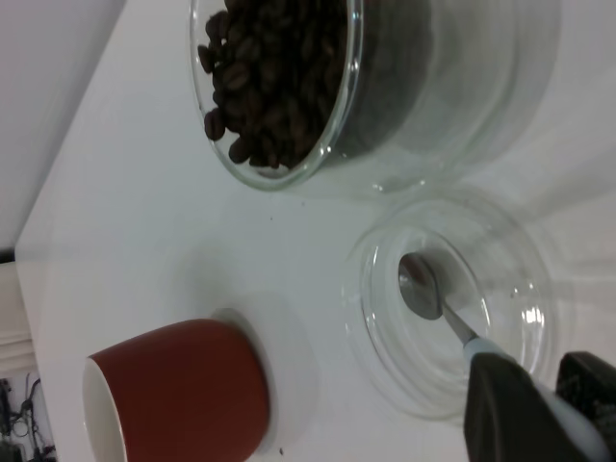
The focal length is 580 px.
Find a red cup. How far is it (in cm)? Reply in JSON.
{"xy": [178, 392], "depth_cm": 31.1}
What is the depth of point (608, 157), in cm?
16.7
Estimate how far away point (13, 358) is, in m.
0.90
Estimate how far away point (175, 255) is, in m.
0.42
